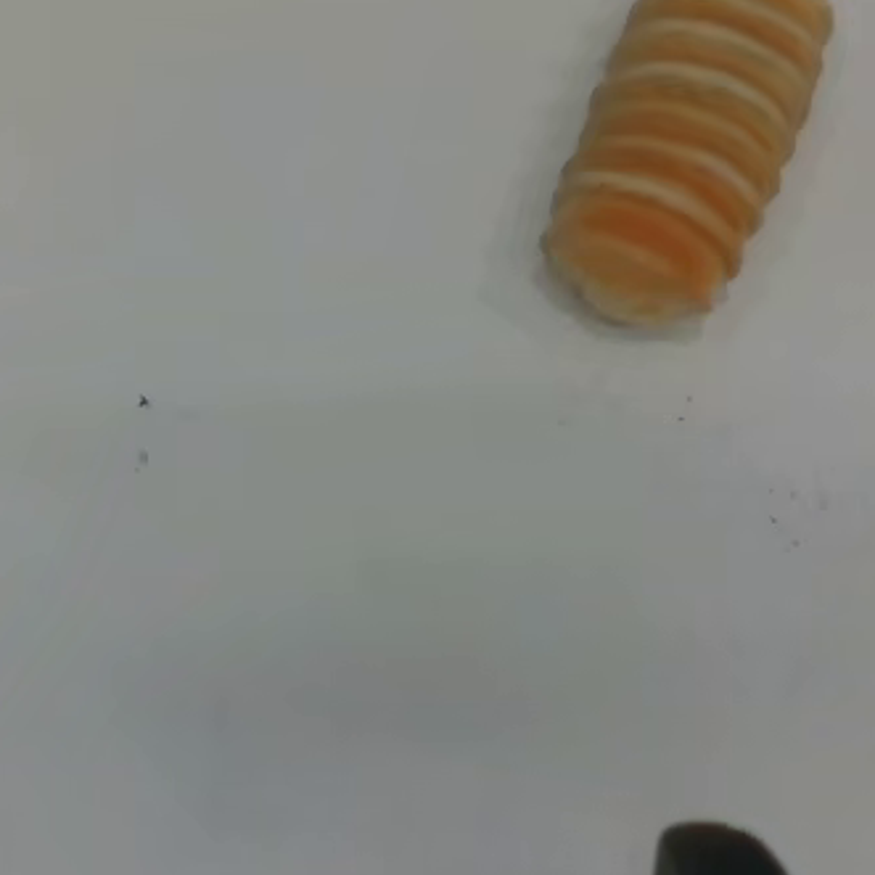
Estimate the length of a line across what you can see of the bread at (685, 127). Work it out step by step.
Physical size ≈ 6.3 cm
Opposite edges: (595, 91), (781, 166)
Apparent size = sqrt((781 - 595)^2 + (166 - 91)^2) = 201 px
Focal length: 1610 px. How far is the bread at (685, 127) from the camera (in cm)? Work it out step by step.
Distance = focal length * physical size / apparent size = 1610 * 6.3 / 201 = 50.5 cm
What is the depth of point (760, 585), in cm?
46.3
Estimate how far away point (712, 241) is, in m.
0.479
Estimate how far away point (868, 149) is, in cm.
53.3
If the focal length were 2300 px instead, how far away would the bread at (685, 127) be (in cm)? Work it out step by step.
Distance = focal length * physical size / apparent size = 2300 * 6.3 / 201 = 72.1 cm
